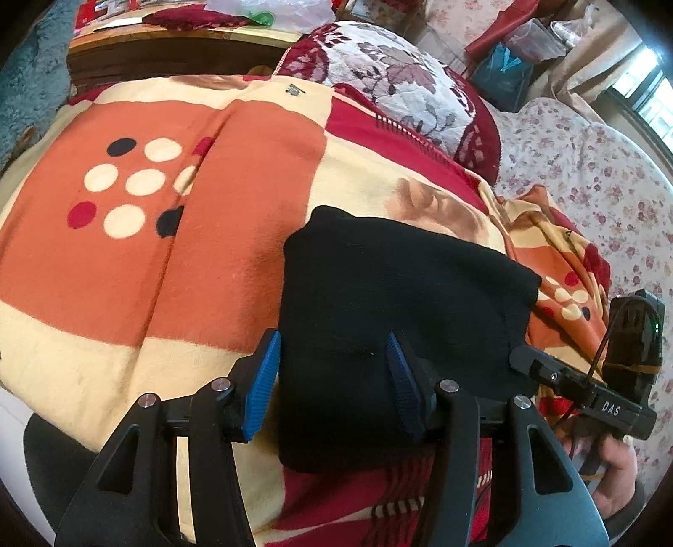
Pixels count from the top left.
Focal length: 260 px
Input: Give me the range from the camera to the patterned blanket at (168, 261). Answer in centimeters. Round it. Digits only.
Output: 13
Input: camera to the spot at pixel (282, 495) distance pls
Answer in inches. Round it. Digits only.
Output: 4
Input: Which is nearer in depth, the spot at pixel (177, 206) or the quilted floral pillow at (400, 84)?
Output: spot at pixel (177, 206)
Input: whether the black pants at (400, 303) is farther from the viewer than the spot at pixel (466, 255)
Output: no
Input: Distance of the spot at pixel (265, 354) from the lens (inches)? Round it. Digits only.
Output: 4
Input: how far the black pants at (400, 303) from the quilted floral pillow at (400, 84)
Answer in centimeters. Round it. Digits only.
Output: 43
